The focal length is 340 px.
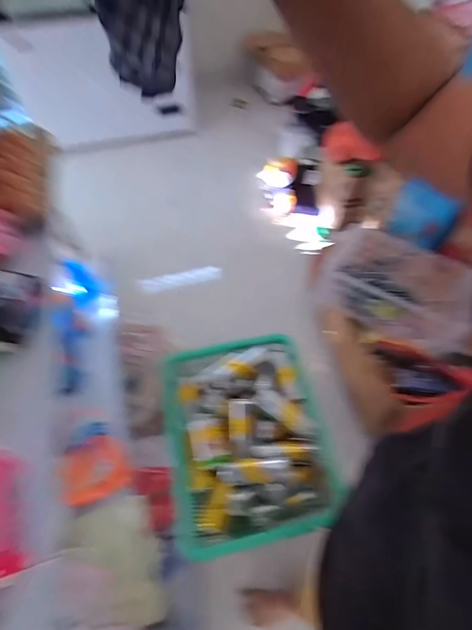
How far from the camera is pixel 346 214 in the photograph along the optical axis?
1.707 meters

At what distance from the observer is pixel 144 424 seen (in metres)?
1.046

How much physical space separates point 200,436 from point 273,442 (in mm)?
168

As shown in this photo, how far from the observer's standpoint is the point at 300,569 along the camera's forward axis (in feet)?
3.472

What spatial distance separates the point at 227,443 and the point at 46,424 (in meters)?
0.408

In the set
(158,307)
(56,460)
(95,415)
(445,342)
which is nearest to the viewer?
(56,460)

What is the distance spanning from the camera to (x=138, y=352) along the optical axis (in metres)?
1.228

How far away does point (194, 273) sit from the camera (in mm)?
2488

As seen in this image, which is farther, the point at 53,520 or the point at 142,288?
the point at 142,288

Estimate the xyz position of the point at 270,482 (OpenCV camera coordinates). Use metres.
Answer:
(0.072, 0.353, 0.708)

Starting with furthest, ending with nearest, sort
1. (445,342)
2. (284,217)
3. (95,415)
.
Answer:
(284,217)
(445,342)
(95,415)

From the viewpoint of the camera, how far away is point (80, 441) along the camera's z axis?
0.780m

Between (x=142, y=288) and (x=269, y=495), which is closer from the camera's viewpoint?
(x=269, y=495)

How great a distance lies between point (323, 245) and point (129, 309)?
1524 mm

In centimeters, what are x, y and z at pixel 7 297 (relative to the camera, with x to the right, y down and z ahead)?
(-34.2, -2.7, 50.3)

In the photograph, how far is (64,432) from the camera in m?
0.768

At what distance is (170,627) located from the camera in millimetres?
647

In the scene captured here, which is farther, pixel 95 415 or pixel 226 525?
pixel 95 415

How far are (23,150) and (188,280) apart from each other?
1.721 meters

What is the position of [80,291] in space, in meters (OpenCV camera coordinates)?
(-0.463, -0.071, 0.997)

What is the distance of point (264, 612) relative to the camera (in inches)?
39.15

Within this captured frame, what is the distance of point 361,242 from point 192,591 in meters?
1.278

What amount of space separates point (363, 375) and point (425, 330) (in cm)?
23.5
